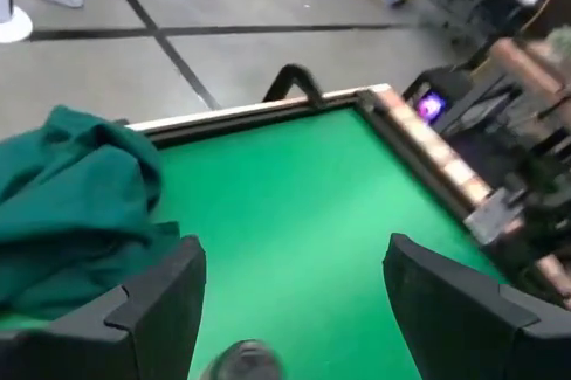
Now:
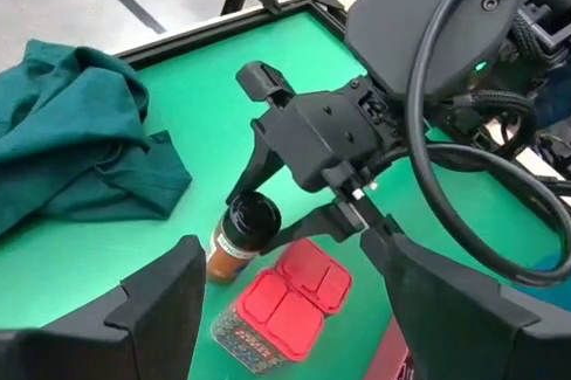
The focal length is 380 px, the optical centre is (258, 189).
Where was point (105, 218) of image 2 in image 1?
hidden
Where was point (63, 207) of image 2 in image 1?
[36, 301]
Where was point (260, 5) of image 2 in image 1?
[304, 97]
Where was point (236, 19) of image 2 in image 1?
[278, 108]
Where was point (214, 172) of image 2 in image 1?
[222, 277]
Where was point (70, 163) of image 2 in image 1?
[55, 251]
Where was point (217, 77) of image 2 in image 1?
[246, 167]
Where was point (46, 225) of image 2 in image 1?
[9, 320]
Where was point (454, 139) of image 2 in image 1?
[502, 269]
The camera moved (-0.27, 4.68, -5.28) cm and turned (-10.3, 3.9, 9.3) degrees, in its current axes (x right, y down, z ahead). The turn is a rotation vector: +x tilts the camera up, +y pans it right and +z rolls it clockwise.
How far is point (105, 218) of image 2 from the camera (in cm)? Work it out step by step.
Same point in image 1: hidden, so can't triangulate
Depth by eye ≈ 36.2 cm
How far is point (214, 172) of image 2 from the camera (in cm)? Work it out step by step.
Same point in image 1: (222, 277)
Lens distortion: small
Corrected for the turn = (222, 277) rotated by (10.3, -3.9, -9.3) degrees = (206, 214)
Disparity in y = 214 - 172 = 42 px
Pixels from centre = 214 - 189 = 25 px
Depth = (focal length × move down - pixels from centre × move ahead) / disparity = (380 × 4.68 - 25 × (-5.28)) / 42 = (1778.4 - (-132)) / 42 = 1910.4 / 42 = 45.5 cm
